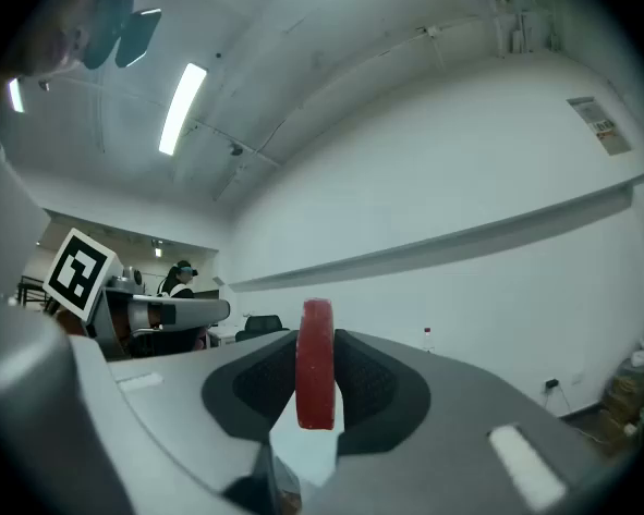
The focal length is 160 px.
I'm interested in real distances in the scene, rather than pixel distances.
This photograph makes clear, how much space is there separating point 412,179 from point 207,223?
3.282 m

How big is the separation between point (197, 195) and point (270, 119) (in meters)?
2.076

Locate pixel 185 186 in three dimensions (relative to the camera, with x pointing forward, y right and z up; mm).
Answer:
(2410, -2545, 1315)

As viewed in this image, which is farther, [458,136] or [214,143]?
[214,143]

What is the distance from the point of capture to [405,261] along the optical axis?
112.1 centimetres

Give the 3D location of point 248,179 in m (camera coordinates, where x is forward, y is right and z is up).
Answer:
(2.377, -1.179, 1.264)

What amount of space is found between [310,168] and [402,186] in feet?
3.686

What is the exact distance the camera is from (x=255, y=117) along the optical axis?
4.971 ft

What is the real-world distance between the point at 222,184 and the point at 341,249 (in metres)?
2.694

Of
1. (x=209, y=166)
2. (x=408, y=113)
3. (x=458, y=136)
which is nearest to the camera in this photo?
(x=458, y=136)

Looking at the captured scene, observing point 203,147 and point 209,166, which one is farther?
point 209,166

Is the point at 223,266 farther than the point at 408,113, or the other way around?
the point at 223,266

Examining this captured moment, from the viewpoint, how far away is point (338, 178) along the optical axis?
144.5cm

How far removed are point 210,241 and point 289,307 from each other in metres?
2.138

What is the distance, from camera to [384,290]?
3.906ft

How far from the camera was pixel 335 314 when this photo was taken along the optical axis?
1430 millimetres

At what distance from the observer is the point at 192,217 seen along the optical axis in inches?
98.43

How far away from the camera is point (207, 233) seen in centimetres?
270.3

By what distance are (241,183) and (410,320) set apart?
9.659 feet

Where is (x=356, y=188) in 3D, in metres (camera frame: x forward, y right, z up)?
(1.299, 0.292, 0.574)

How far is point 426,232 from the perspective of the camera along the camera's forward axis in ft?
3.005

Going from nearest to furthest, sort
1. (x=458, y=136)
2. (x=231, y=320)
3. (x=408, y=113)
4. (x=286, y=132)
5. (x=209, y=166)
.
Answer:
(x=458, y=136), (x=408, y=113), (x=286, y=132), (x=209, y=166), (x=231, y=320)

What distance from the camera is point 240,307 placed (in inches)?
103.03
